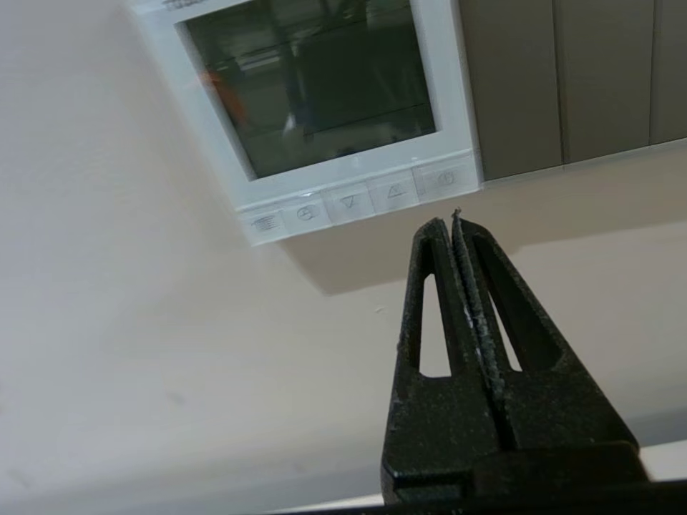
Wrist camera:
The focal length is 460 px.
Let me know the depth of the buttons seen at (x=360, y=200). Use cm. 16.0 centimetres.
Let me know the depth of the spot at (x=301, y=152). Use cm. 15.2 centimetres.
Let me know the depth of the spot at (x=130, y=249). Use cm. 19.8 centimetres.
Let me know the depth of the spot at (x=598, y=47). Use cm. 13.2 centimetres.
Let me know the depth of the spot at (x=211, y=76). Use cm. 13.9 centimetres.
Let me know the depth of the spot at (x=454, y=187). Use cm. 15.5 centimetres.
